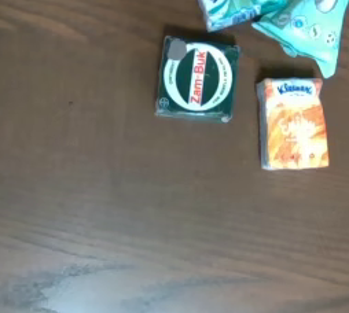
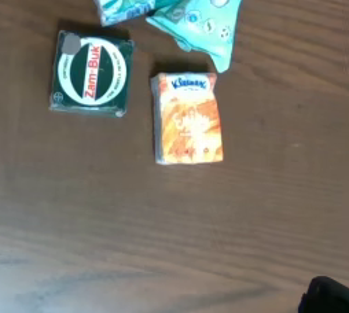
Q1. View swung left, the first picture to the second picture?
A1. No

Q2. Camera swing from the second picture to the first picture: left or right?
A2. Left

